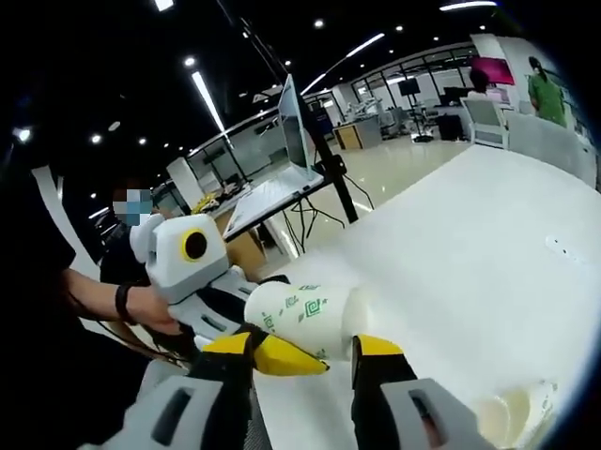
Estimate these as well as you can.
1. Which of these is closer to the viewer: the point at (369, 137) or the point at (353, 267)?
Should be the point at (353, 267).
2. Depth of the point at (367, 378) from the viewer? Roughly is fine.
Its depth is about 7 cm.
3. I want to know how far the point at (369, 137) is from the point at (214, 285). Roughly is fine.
It comes to 497 cm.
